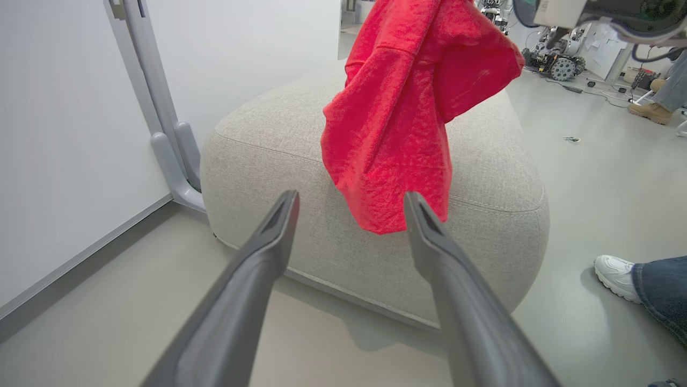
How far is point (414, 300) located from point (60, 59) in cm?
67.7

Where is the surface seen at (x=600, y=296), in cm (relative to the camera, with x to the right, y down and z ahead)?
(59.2, 25.7, 57.0)

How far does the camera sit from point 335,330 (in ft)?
1.613

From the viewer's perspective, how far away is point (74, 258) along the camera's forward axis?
1.582 ft

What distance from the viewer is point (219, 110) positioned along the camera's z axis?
2.430 ft

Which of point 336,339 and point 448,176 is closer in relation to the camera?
point 448,176

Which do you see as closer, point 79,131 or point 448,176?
point 448,176

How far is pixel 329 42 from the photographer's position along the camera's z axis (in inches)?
47.74

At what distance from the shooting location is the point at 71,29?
0.393 m

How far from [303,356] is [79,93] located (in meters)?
0.605

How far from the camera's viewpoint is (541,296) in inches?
22.38

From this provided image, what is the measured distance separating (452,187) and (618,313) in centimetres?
58.5

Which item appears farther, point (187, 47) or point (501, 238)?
point (187, 47)

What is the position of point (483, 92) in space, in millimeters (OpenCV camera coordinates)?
(123, -82, 227)

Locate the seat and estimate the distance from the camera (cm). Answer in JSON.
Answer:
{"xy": [483, 162], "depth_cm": 34.6}

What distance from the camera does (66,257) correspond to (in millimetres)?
468

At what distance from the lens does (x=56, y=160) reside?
16.58 inches

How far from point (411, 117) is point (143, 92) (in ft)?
1.922
